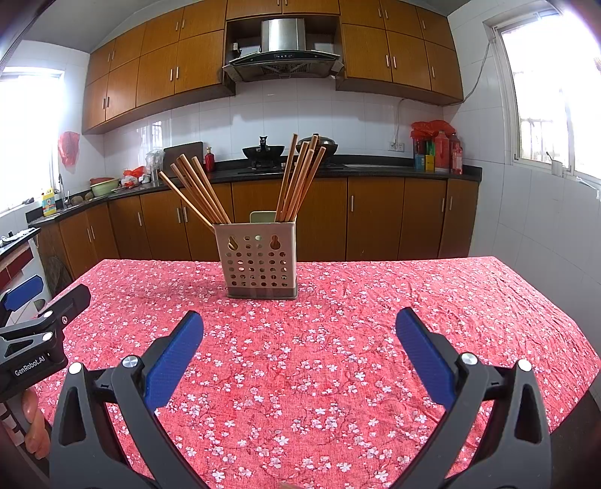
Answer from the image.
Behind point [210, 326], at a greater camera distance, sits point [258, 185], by 1101 millimeters.
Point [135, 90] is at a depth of 1244 millimeters.
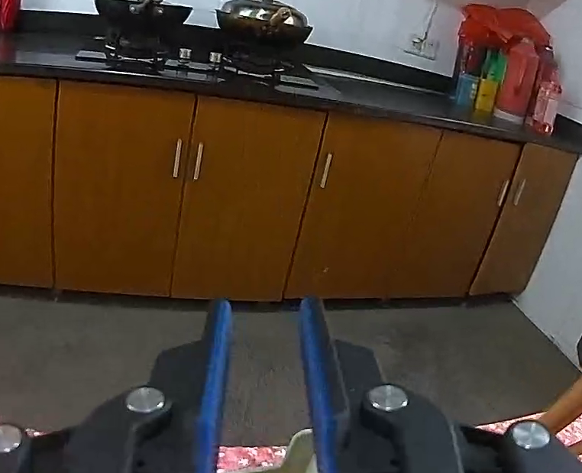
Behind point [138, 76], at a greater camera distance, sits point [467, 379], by 399 millimeters.
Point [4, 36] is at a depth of 1259 millimeters.
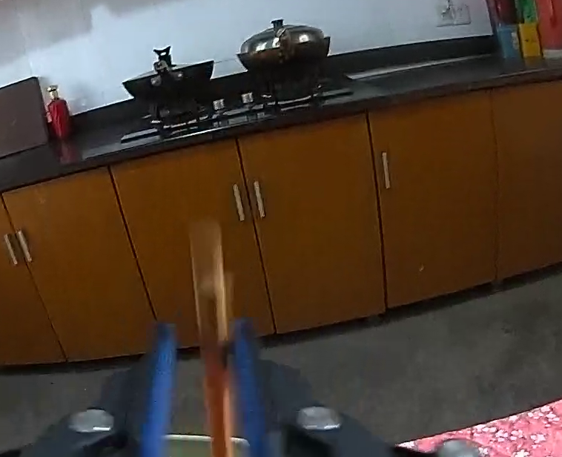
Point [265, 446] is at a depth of 71 millimeters.
